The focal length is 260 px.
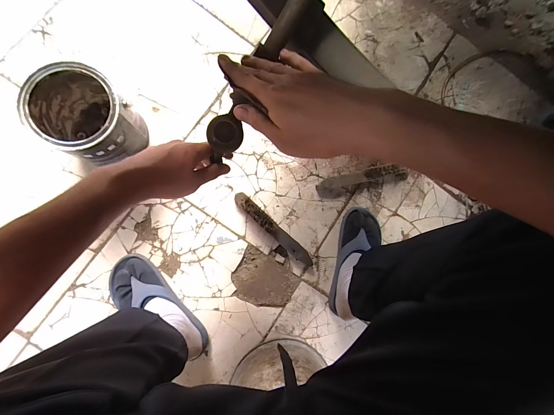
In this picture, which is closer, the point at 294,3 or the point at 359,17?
the point at 294,3

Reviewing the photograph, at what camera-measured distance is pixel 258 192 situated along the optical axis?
0.628 metres

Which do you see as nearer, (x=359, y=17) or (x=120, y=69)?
(x=120, y=69)

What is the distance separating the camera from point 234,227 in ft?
2.011

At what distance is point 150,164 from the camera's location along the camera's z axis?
27.5 centimetres

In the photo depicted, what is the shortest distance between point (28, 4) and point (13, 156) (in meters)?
0.375

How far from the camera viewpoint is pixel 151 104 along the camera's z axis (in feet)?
1.960

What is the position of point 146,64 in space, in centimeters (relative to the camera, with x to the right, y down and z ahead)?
(-29.9, -32.9, 60.3)

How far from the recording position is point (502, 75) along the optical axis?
28.50 inches

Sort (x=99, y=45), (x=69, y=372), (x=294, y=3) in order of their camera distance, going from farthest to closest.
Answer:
(x=99, y=45) > (x=294, y=3) > (x=69, y=372)

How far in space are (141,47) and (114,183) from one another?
52.7 centimetres

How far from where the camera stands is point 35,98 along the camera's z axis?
1.465 ft

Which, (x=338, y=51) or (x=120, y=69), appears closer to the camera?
(x=338, y=51)

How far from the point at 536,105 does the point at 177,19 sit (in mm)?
974

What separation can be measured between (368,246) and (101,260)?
1.893 ft

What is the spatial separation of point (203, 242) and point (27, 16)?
0.667 meters

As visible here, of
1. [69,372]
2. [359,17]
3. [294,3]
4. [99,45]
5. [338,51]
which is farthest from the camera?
[359,17]

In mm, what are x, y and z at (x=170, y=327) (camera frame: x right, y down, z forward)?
(-180, 204, 444)

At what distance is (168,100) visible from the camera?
23.97 inches

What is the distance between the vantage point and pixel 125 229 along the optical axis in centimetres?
57.5

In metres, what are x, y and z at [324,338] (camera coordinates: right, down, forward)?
(0.109, 0.301, 0.604)

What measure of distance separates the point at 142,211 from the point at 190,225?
0.352ft

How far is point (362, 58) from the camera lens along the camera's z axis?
1.231 feet
